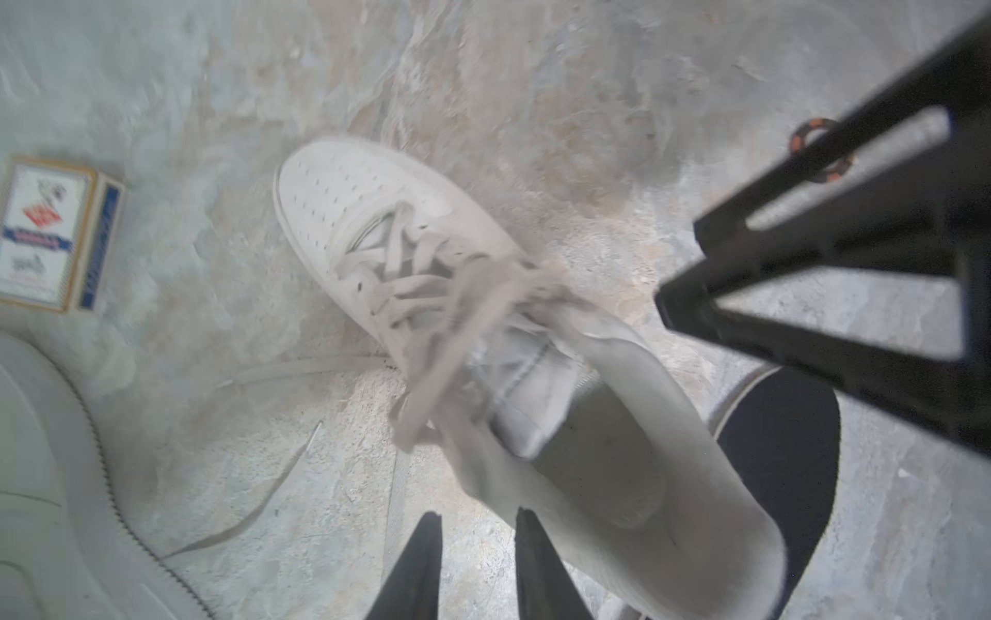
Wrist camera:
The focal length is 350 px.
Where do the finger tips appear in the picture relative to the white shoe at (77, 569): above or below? Above.
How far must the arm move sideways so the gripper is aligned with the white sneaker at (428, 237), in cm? Left 2.6 centimetres.
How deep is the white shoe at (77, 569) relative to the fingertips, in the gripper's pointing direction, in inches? 2.5 inches.
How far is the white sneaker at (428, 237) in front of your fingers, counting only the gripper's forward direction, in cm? 11.2 centimetres.
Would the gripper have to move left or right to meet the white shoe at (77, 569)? Left.
